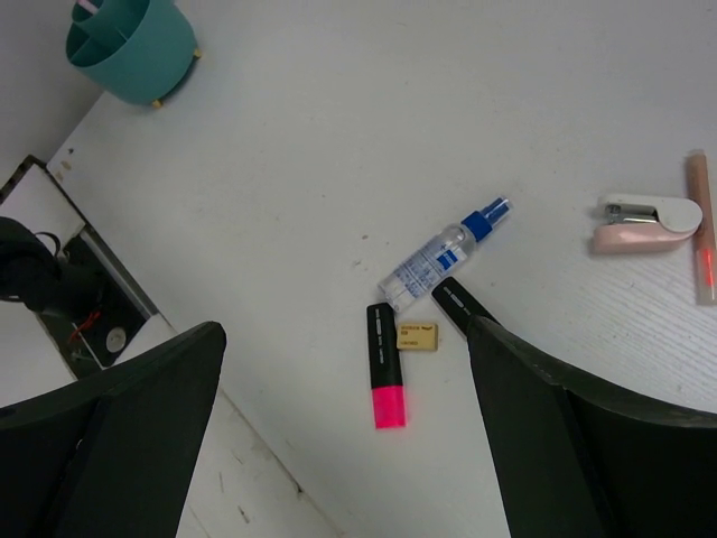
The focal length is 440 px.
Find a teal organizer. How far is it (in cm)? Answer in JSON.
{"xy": [136, 47], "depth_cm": 51.7}
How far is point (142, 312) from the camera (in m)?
0.507
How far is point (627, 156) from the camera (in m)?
0.357
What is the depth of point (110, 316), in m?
0.520
